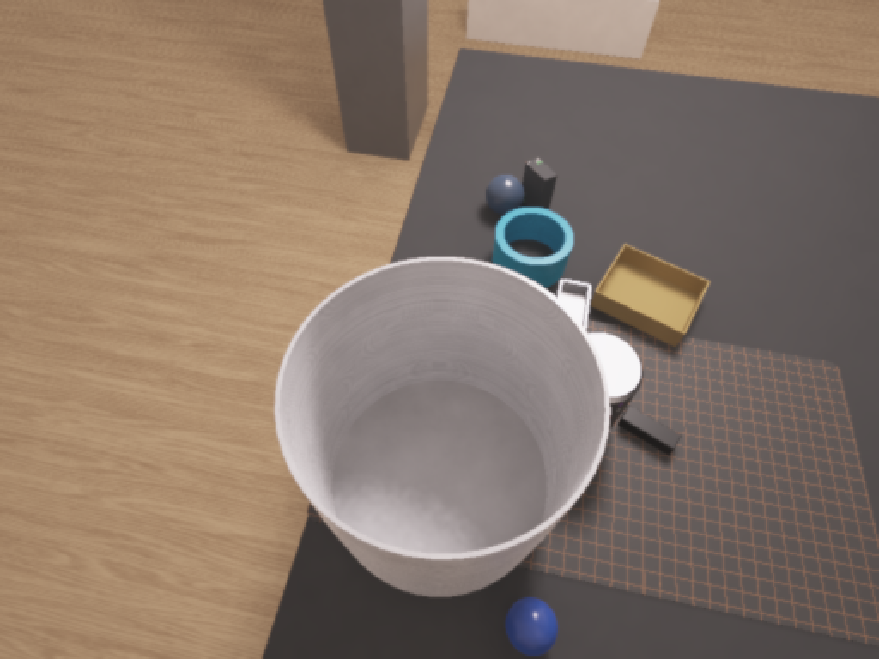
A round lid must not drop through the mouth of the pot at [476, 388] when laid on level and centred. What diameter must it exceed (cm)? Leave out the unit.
22
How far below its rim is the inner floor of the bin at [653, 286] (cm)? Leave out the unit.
3
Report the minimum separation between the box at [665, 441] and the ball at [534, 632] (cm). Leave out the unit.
20
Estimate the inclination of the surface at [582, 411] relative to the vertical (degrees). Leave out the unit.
1
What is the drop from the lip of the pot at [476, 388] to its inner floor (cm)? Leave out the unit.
20
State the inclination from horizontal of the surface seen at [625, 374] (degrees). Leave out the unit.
0
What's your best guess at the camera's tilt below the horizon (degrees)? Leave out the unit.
57
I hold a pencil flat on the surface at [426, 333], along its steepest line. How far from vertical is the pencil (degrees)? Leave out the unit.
2
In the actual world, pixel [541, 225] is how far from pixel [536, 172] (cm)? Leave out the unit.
7
